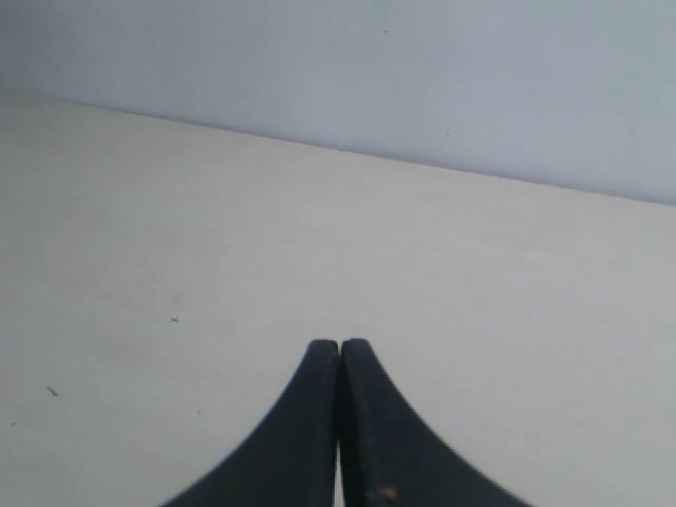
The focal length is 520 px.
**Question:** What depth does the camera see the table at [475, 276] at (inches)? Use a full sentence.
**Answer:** In this image, the depth of the table at [475, 276] is roughly 21.0 inches.

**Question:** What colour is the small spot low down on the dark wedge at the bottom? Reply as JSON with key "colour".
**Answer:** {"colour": "orange"}

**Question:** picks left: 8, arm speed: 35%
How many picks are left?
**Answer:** 8 picks

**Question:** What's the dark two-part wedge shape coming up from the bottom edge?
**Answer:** It's the gripper's own pair of fingers, with the tips close together.

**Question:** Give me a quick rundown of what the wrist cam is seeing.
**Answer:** Mostly a bare, pale flat surface with a few small dark marks toward the left. A plain bluish-grey area runs along the top behind it. Nothing is being held and there's no clear object to pick up.

